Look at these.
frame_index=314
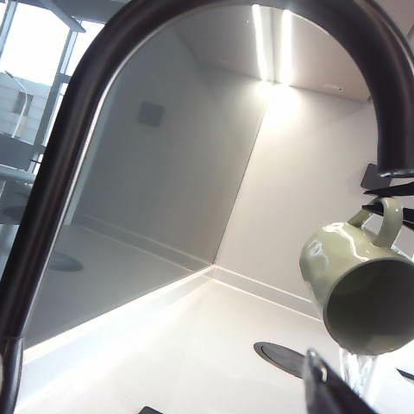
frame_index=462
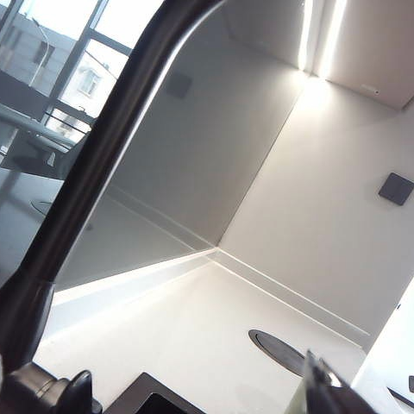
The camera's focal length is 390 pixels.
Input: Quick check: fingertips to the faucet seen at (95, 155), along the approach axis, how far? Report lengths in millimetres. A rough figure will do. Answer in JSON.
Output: {"estimate_mm": 146}
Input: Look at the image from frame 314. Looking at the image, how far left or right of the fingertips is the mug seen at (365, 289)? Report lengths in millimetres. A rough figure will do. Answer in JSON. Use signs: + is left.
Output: {"left_mm": -176}
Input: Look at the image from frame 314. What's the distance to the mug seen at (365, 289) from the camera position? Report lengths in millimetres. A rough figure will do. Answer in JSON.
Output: {"estimate_mm": 373}
